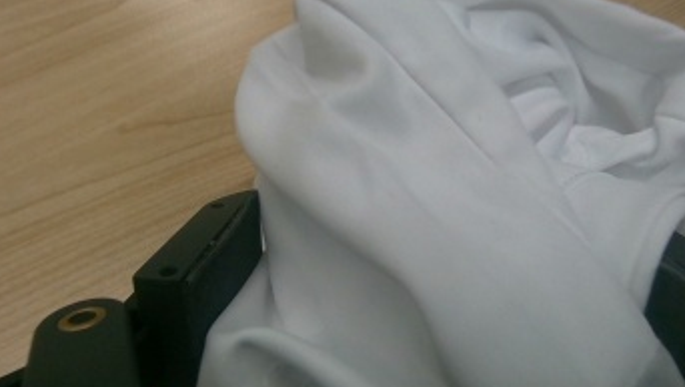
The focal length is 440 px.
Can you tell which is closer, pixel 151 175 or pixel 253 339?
pixel 253 339

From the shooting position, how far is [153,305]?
6.7 cm

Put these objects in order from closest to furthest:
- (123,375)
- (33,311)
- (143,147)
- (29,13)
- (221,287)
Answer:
(123,375), (221,287), (33,311), (143,147), (29,13)

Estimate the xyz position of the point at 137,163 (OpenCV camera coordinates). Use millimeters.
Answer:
(-69, -10, 151)

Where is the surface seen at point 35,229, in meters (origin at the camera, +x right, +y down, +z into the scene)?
(-0.095, 0.011, 0.141)

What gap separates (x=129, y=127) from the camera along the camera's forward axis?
6.18 inches

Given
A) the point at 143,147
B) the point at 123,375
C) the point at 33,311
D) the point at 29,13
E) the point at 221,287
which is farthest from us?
the point at 29,13

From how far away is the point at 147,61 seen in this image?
16.9 cm

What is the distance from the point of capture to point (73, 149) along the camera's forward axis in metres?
0.153

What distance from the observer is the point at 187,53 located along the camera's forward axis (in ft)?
0.562

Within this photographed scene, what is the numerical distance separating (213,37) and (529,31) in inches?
4.84

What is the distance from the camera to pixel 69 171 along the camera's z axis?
150 millimetres

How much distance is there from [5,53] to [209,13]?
0.074m

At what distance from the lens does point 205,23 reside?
17.8 centimetres

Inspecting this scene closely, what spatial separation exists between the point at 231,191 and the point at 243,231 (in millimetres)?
65

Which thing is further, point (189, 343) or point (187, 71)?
point (187, 71)

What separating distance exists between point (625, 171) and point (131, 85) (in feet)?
0.528

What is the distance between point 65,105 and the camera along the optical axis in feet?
0.525

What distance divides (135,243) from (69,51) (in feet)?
0.276

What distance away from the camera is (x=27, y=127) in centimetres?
15.6

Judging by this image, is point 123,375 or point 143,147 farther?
point 143,147

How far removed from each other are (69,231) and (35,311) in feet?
0.080

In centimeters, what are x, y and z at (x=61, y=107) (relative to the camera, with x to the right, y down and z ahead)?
(-9.8, -3.0, 16.0)
